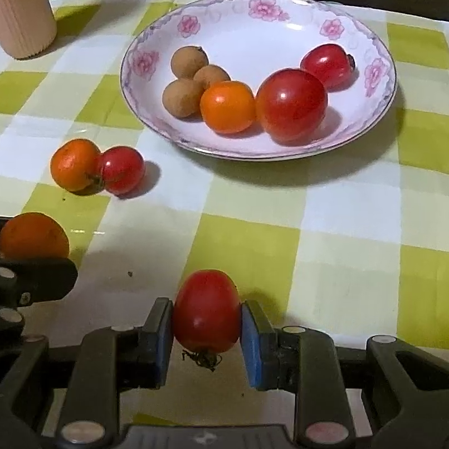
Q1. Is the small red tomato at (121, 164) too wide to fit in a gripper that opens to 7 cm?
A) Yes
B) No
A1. B

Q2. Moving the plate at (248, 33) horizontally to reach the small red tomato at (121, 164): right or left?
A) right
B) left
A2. B

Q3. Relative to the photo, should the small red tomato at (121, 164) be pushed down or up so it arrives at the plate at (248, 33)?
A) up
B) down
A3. A

